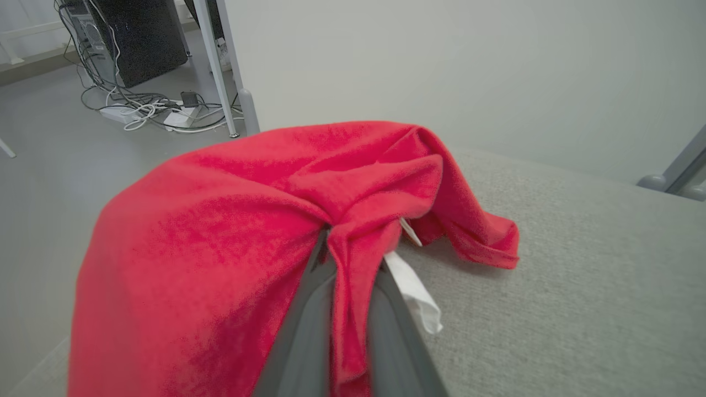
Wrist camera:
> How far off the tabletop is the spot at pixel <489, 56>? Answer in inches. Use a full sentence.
Relative to the tabletop, the height of the spot at pixel <489, 56> is 1.6 in.
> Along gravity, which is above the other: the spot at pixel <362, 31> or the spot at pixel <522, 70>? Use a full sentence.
Of the spot at pixel <362, 31> and the spot at pixel <522, 70>, the spot at pixel <362, 31> is higher.
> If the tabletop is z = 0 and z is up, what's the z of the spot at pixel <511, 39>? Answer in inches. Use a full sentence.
Measured up from the tabletop, the spot at pixel <511, 39> is at 2.8 in.
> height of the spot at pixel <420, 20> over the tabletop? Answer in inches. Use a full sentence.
Relative to the tabletop, the height of the spot at pixel <420, 20> is 3.6 in.
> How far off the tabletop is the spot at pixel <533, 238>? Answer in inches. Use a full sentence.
Measured up from the tabletop, the spot at pixel <533, 238> is at 0.0 in.
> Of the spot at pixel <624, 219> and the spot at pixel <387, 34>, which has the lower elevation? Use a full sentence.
The one that's lower is the spot at pixel <624, 219>.
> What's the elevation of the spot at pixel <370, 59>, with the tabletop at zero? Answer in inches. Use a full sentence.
Relative to the tabletop, the height of the spot at pixel <370, 59> is 0.7 in.
